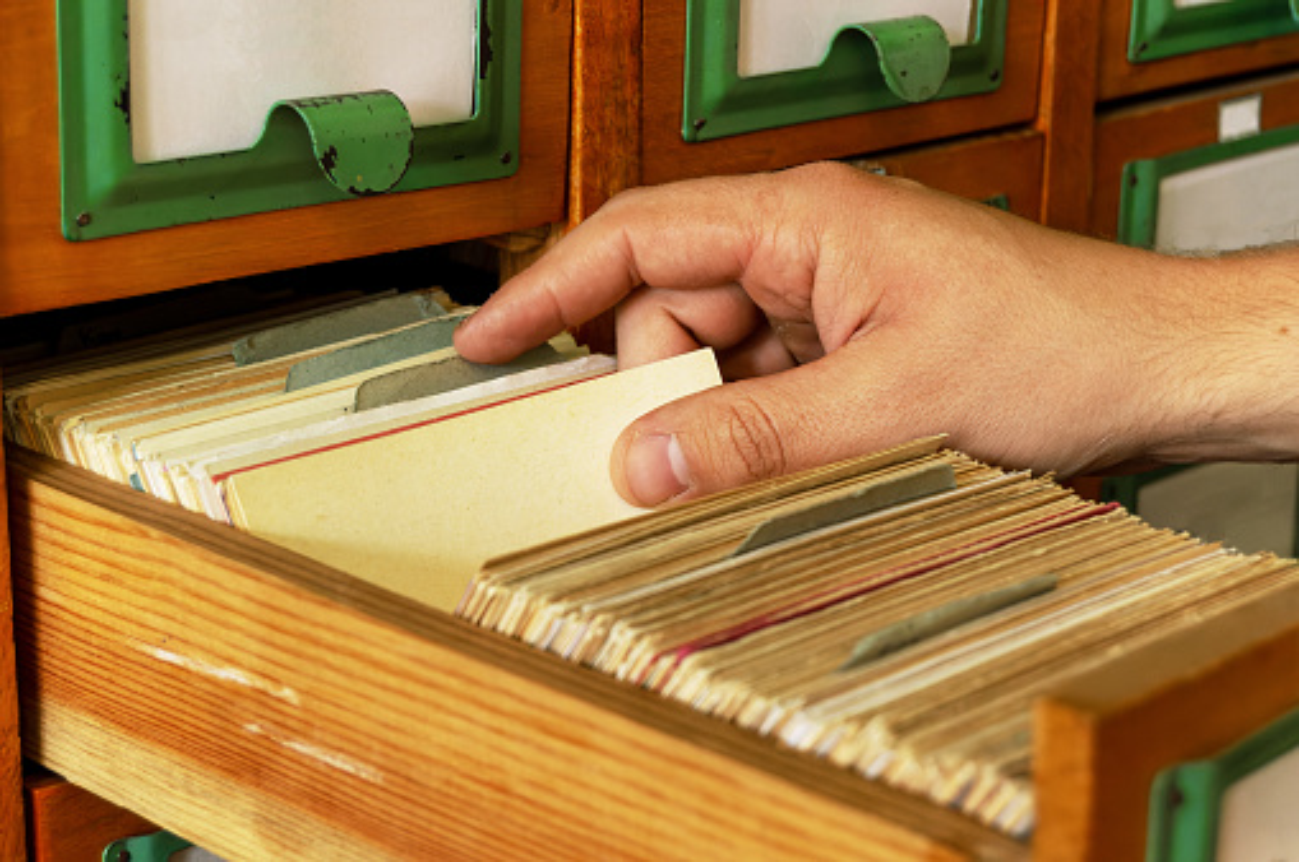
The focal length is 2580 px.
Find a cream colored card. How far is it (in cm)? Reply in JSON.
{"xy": [463, 480], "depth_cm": 59.0}
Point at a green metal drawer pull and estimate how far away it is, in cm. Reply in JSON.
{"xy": [356, 138], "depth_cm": 64.0}
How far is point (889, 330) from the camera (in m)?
0.658
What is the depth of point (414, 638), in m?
0.509
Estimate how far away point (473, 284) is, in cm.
80.2
